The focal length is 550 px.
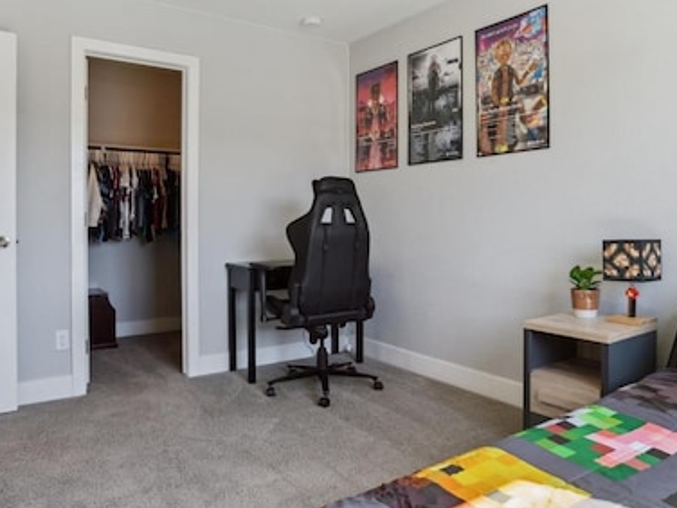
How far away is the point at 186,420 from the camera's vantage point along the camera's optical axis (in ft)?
10.3

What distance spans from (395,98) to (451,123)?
2.09 feet

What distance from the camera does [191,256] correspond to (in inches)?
156

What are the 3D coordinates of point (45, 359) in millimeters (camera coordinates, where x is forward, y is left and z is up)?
(3561, 1759, -622)

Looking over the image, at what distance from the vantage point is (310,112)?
439 cm

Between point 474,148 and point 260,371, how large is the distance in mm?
2181

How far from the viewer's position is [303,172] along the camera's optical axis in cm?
439

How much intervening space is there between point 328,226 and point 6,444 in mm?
1932

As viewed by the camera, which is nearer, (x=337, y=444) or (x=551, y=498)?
(x=551, y=498)

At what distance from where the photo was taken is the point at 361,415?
3139 mm

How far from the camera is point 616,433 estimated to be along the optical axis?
1.49 meters

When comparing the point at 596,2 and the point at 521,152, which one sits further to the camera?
the point at 521,152

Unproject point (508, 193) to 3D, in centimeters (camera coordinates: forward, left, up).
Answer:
(316, -101, 36)

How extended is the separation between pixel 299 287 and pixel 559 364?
1517mm

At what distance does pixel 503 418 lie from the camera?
2.99m

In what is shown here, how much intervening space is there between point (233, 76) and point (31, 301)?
1983 millimetres

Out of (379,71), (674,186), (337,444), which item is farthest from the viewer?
(379,71)

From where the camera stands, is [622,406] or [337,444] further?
[337,444]

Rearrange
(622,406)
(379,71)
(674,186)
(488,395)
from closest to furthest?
1. (622,406)
2. (674,186)
3. (488,395)
4. (379,71)

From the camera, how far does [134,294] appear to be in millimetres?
5502

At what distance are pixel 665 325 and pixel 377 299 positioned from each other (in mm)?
2224

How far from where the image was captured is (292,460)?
8.57 ft

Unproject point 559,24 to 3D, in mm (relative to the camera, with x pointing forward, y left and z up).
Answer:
(2793, -1193, 1241)
